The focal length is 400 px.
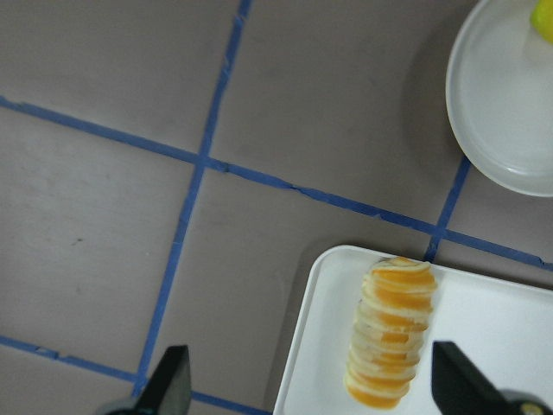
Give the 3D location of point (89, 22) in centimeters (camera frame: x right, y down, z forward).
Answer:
(-17.2, -16.3, 35.6)

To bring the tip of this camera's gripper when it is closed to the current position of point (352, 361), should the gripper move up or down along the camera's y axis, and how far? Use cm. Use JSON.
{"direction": "down", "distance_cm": 8.9}

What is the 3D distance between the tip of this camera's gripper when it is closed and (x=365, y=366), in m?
0.239

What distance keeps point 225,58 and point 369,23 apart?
0.434 ft

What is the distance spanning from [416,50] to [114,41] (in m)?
0.272

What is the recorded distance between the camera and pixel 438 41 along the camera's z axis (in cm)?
35.7

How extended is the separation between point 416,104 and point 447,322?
0.218 meters

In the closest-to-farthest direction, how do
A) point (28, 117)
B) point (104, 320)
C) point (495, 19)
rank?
1. point (495, 19)
2. point (28, 117)
3. point (104, 320)

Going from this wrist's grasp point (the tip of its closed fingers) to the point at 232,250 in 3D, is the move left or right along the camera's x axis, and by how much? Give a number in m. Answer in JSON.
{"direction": "left", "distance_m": 0.059}

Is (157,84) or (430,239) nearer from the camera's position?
(157,84)

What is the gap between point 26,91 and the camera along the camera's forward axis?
0.367m

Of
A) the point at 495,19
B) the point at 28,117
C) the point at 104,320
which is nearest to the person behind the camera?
the point at 495,19

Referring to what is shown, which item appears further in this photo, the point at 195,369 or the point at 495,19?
the point at 195,369

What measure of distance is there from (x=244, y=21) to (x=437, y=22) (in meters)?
0.172

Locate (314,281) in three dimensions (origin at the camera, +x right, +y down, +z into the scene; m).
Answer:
(0.032, 0.075, 0.392)

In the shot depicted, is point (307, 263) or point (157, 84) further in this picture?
point (307, 263)

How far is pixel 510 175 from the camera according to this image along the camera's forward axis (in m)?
0.365

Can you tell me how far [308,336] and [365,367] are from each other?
6.5 cm

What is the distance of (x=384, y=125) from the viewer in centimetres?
37.0

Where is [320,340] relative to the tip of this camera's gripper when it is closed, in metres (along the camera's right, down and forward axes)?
(0.028, 0.078, 0.247)

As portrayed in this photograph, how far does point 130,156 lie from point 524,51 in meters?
0.370

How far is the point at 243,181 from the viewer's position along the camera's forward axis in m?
0.380

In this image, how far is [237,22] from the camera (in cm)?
35.5

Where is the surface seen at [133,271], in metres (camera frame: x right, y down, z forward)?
(-0.147, 0.067, 0.397)

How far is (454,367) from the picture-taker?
126 millimetres

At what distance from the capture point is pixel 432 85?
36.3 cm

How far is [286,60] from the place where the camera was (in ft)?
1.183
